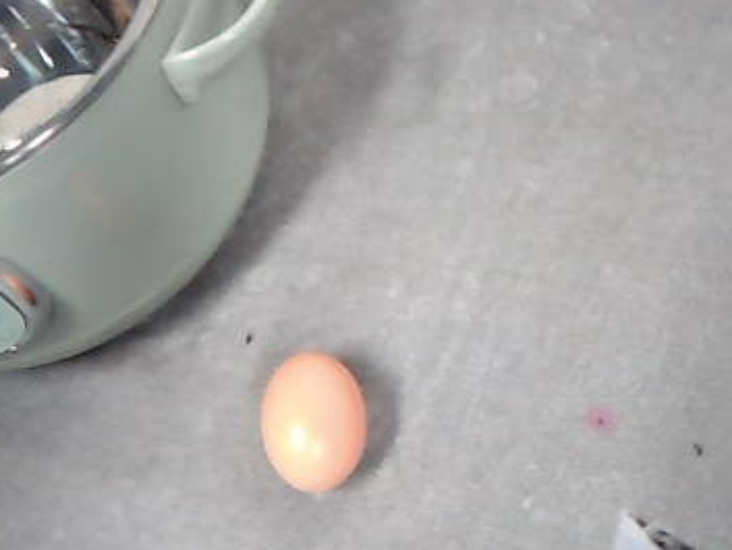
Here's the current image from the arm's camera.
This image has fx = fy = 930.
- the surface at column 125, row 258 depth estimate (millimetres): 384
- the pot at column 54, row 216 depth (from camera) (millimetres): 349
- the surface at column 631, row 459 distance from lens (millimetres): 367
- the surface at column 1, row 235 depth value (millimetres): 342
- camera depth of the egg at column 316, row 420 (millimetres): 362
